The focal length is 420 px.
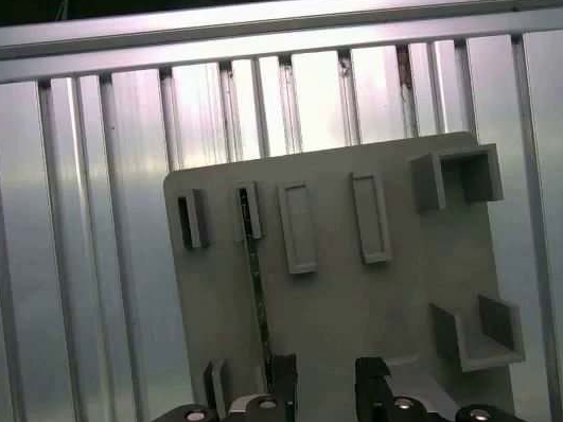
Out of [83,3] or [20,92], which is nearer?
[20,92]

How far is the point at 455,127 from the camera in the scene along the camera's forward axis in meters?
0.278

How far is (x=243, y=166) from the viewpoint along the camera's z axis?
0.271 m

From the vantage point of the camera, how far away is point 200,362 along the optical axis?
0.271 m

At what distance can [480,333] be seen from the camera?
265 millimetres

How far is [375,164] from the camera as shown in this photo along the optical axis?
271 millimetres

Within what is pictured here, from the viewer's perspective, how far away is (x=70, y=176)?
28.2 cm

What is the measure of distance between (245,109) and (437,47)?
0.136 meters

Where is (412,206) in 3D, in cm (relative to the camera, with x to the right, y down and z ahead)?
(8.6, -0.3, 27.0)

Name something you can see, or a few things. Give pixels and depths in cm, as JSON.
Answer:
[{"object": "grey holder tray", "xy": [428, 270], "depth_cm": 27.0}, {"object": "ribbed metal table", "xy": [69, 217], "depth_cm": 28.2}]

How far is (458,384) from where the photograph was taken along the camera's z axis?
270mm

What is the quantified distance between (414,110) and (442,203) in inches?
3.14

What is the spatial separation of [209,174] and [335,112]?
0.304ft

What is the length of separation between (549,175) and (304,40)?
190 millimetres

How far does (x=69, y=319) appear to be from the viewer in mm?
282

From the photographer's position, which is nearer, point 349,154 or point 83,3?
point 349,154

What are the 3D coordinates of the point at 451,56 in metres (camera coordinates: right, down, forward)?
(0.115, -0.105, 0.279)

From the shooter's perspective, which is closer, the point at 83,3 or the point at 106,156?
the point at 106,156
